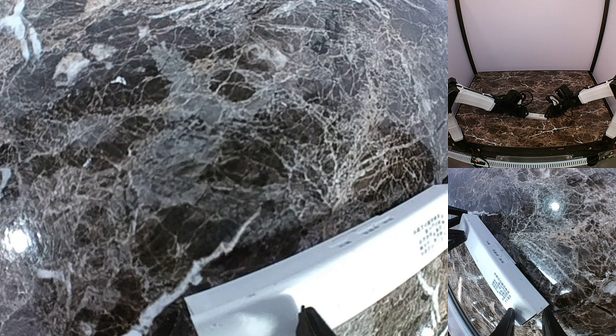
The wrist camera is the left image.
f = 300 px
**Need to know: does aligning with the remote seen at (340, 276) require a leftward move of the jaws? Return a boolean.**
False

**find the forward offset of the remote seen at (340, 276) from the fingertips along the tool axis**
1.4 cm.

